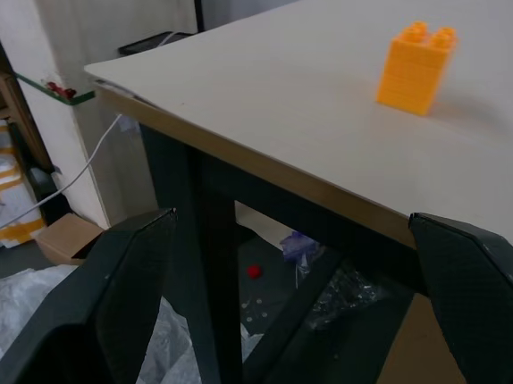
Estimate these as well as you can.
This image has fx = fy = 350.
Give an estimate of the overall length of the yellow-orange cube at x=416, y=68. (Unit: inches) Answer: 2.0
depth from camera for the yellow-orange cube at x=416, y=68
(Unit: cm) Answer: 20.8
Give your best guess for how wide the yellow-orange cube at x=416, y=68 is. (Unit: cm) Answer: 3.4
